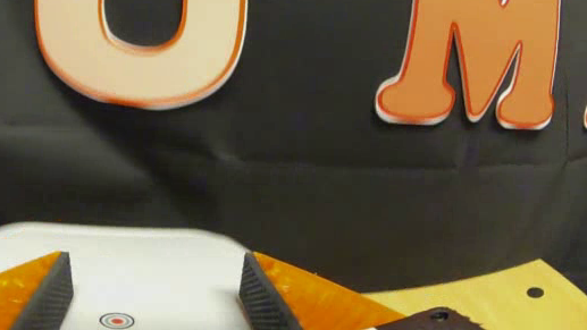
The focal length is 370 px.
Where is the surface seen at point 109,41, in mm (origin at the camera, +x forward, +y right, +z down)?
(386, -226, -175)

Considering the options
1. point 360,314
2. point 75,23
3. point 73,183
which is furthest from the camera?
point 73,183

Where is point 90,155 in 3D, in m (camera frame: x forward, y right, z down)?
(0.452, -0.281, -0.007)

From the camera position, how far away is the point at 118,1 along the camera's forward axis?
1.216 feet

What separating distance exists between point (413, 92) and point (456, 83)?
0.075 metres

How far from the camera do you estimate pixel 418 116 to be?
1.577ft

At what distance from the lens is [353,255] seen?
600 mm

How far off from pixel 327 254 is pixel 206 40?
0.418 m

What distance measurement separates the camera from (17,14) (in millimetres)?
351

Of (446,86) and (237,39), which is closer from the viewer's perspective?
(237,39)

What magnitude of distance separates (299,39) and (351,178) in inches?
8.84

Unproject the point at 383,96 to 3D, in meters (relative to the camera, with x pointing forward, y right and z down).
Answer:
(0.459, 0.120, -0.091)

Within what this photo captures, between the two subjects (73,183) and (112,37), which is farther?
(73,183)

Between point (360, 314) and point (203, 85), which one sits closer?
point (360, 314)

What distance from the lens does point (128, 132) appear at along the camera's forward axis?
44.5cm

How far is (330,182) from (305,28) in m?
0.231

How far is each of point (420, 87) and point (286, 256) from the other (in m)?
0.344

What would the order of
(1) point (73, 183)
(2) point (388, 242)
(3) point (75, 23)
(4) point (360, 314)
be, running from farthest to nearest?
(2) point (388, 242)
(1) point (73, 183)
(3) point (75, 23)
(4) point (360, 314)

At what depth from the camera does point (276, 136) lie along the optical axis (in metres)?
0.460

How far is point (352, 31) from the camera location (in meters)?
0.419

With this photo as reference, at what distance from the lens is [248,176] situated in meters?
0.483

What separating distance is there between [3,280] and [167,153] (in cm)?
37.5

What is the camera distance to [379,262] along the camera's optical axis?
624 millimetres
